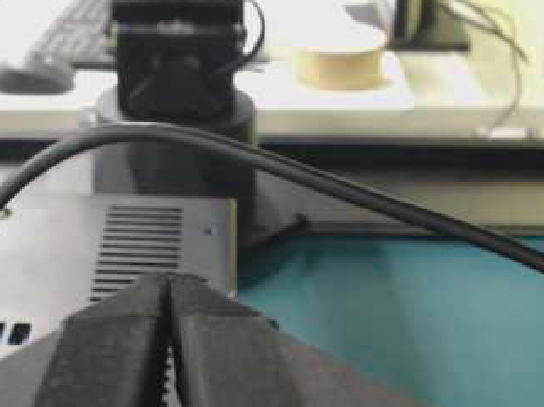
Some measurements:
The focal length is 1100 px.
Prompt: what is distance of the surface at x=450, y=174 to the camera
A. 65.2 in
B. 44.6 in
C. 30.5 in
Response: C. 30.5 in

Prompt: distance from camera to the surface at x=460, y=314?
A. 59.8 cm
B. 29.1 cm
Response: A. 59.8 cm

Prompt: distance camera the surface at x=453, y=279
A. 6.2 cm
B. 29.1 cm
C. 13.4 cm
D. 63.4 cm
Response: D. 63.4 cm

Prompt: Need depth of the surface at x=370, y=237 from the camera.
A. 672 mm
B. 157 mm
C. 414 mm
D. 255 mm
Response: A. 672 mm

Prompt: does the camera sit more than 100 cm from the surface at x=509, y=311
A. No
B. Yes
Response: A. No

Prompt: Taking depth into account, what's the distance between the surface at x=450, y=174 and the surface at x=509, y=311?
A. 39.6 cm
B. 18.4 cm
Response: B. 18.4 cm

